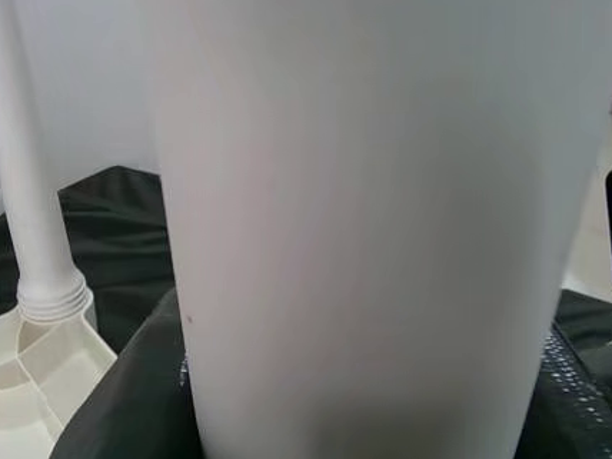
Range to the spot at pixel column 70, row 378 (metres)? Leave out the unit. 0.384
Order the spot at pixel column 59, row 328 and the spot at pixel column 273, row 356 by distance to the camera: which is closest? spot at pixel column 273, row 356
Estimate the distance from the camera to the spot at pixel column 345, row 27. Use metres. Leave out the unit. 0.047
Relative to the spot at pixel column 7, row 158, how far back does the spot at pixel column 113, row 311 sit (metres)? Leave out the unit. 0.105
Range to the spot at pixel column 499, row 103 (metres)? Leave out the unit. 0.050
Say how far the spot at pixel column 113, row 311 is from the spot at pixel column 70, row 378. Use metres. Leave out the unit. 0.085
